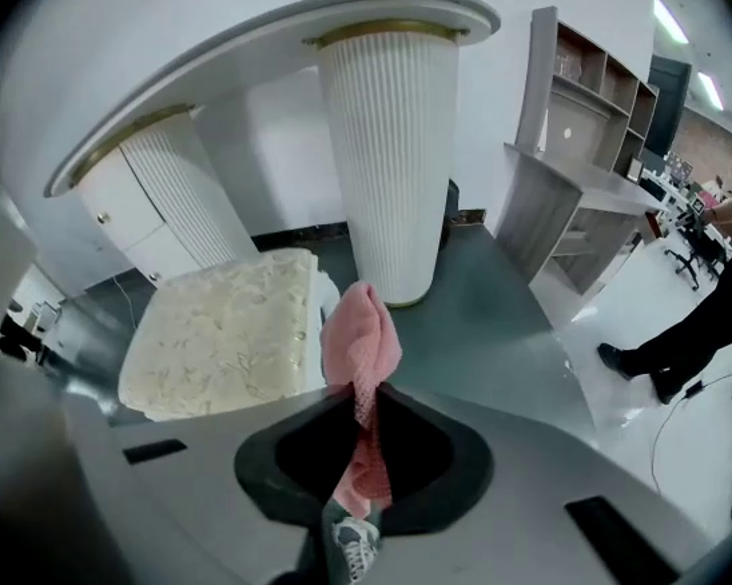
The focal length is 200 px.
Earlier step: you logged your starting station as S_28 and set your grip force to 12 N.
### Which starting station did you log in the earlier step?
The starting station I logged was S_28.

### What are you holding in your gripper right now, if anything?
I am holding a pink cloth.

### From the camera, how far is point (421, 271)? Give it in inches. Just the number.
23.3

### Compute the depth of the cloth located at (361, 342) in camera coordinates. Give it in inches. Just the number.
4.4

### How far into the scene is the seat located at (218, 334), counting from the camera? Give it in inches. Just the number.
8.3

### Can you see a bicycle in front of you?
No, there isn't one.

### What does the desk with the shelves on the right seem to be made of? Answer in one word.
Wood

